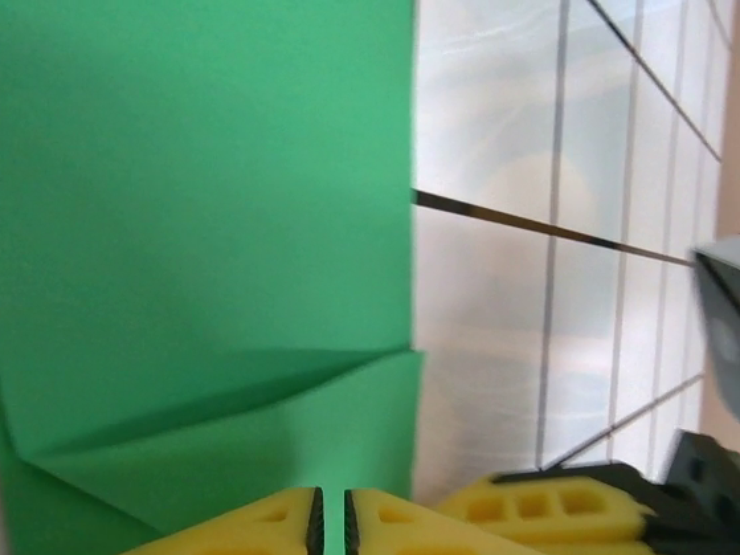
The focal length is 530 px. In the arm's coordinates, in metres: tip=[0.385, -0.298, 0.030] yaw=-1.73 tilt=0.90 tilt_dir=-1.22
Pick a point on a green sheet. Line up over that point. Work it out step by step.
Green sheet: at (175, 175)
Where the gripper would land: (265, 484)
Gap right in the image ≈ -0.019 m
Gap up in the image ≈ 0.060 m
Image right, in the arm's axes = (cos(yaw), sin(yaw)) = (cos(-1.73), sin(-1.73)) = (-0.159, -0.987)
Image up, in the arm's axes = (-sin(yaw), cos(yaw)) = (0.987, -0.159)
Move = gap right × image right + gap up × image up = -0.019 × (-0.159, -0.987) + 0.060 × (0.987, -0.159) = (0.062, 0.009) m
Target = tip + move = (0.385, -0.298) + (0.062, 0.009) = (0.447, -0.289) m
Length of the move = √(0.062² + 0.009²) = 0.063 m
Lined up already (within 0.02 m)? 0.063 ≥ 0.02, so no
